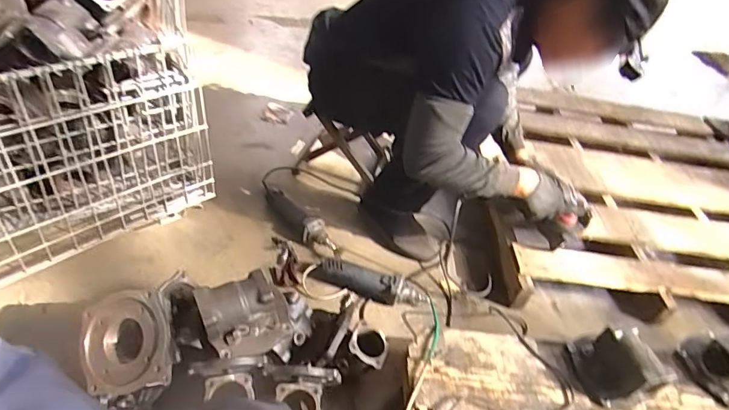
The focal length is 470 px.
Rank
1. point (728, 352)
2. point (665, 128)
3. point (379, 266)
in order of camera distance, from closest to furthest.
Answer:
point (728, 352) → point (379, 266) → point (665, 128)

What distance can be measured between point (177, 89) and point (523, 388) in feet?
3.038

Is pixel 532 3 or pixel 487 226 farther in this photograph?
pixel 487 226

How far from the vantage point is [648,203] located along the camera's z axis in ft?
5.344

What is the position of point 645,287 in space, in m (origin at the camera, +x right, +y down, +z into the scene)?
(0.761, 0.223, 1.271)

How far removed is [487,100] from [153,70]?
695 millimetres

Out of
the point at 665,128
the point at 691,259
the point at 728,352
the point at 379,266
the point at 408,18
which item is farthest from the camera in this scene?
the point at 665,128

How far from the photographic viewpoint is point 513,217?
1357mm

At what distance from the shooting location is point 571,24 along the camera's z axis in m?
0.959

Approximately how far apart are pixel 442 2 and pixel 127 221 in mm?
905

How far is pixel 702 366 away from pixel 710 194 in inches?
39.03

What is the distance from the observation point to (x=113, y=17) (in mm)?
949

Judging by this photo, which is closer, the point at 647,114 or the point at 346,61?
the point at 346,61

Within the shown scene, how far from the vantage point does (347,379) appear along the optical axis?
0.965m

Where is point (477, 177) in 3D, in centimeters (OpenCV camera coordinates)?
(24.2, -5.9, 101.6)

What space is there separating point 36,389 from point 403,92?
3.592ft

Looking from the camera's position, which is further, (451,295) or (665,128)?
(665,128)

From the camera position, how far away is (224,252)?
1196mm

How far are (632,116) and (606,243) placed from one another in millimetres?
991

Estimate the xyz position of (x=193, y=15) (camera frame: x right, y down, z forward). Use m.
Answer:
(-0.880, -0.976, 2.443)

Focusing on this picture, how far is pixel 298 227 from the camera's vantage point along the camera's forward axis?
130.1 centimetres

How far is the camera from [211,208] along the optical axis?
132.5 centimetres

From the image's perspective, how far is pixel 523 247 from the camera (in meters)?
1.271
